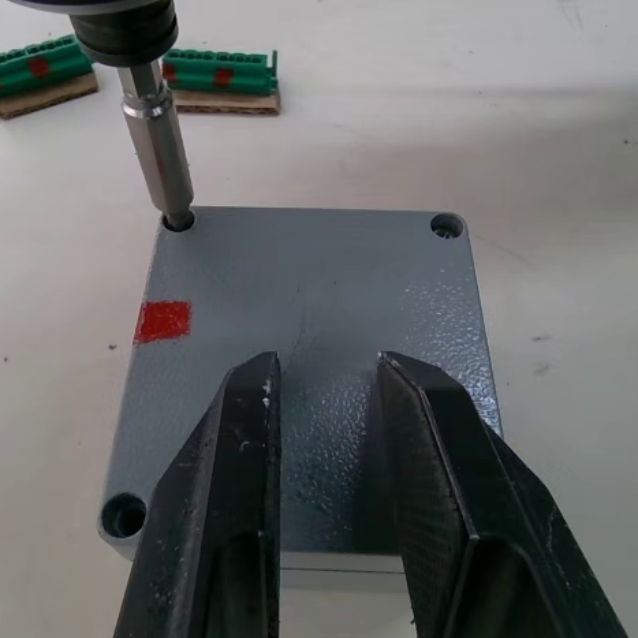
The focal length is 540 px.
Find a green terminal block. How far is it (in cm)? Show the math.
Location: (187, 68)
Opposite edges: (219, 90), (220, 52)
Apparent size = √((220 − 219)² + (90 − 52)²) = 38 px
Physical size ≈ 1.6 cm
Distance = focal length × physical size / apparent size = 540 × 1.6 / 38 = 22.7 cm
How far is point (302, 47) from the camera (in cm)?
25.4
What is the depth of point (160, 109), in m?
0.099
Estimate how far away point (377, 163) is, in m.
0.215
